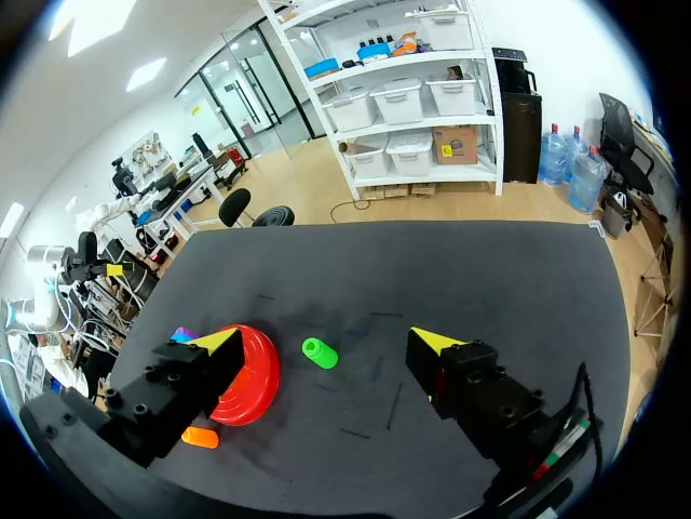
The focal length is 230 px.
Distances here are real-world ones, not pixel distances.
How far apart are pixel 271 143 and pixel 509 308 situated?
4.47 metres

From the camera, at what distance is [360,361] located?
0.856 ft

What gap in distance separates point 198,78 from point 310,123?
263.4 cm

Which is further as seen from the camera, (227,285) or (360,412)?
(227,285)

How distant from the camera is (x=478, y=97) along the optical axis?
1.03 meters

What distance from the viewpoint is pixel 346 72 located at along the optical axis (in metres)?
0.99

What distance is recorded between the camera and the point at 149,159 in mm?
2741

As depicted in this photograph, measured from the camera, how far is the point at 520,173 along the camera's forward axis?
112.2 centimetres

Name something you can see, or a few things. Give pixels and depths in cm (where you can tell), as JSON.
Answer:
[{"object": "green plastic cylinder", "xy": [319, 354], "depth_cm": 24.1}, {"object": "orange plastic cylinder", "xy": [199, 437]}]

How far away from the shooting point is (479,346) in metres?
0.07

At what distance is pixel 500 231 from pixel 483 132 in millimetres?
1520

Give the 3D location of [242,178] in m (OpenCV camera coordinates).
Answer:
(-1.483, -1.210, 3.430)

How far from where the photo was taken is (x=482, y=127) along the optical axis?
1214mm

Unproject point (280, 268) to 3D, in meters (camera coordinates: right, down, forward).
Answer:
(-0.101, 0.032, 0.436)

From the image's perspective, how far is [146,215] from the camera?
1.70m

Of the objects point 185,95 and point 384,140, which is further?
point 185,95

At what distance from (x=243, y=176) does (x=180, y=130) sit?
2163 millimetres

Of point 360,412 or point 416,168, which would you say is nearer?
point 360,412
